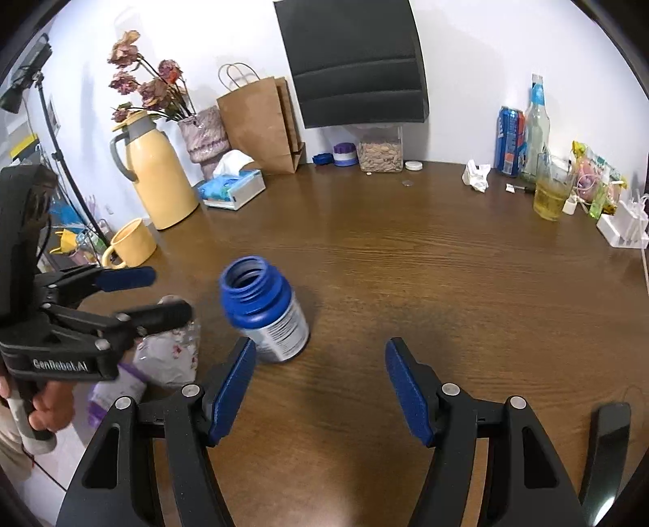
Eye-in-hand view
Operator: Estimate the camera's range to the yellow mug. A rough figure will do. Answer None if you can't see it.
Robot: 16 inches
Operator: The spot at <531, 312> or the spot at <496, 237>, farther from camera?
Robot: The spot at <496, 237>
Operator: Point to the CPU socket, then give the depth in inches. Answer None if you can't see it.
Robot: None
